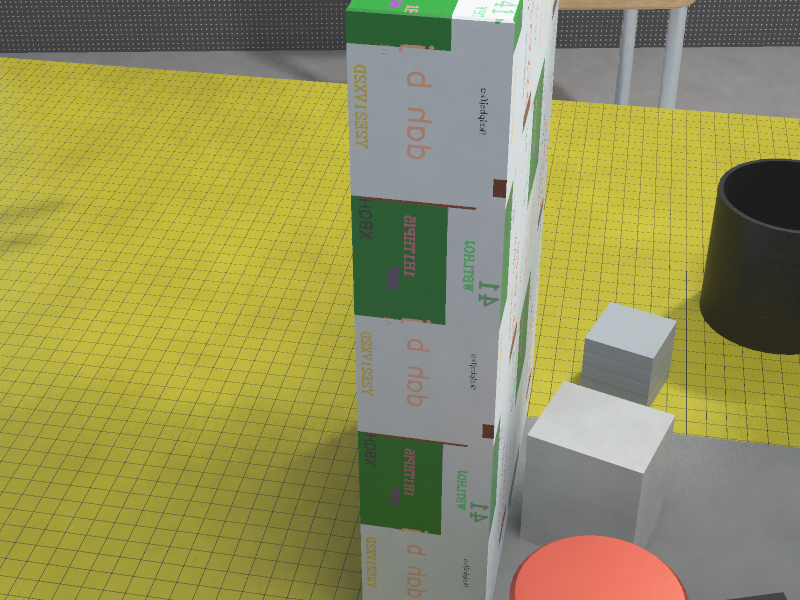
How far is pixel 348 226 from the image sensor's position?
90.4cm

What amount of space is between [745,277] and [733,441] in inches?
4.25

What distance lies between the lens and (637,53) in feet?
9.609

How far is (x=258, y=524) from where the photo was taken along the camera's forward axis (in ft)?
2.171

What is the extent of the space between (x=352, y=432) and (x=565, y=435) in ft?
0.509

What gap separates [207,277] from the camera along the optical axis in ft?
2.792

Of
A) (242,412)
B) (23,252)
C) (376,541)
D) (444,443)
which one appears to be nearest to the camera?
(444,443)

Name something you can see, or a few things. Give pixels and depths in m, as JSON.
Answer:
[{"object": "cube", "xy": [628, 354], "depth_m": 0.716}]

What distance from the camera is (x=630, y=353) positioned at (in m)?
0.715

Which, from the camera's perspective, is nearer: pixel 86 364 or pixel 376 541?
pixel 376 541

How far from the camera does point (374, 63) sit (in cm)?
43.1

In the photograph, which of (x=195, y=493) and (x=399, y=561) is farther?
(x=195, y=493)

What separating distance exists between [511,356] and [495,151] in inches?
5.67

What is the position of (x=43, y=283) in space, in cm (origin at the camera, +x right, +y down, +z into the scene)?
(-23.7, -1.1, 84.6)

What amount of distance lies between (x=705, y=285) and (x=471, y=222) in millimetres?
383

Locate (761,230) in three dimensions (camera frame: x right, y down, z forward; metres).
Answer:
(0.210, -0.040, 0.739)

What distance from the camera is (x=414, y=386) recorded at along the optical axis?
508 mm

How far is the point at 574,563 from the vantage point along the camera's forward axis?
50.2 cm
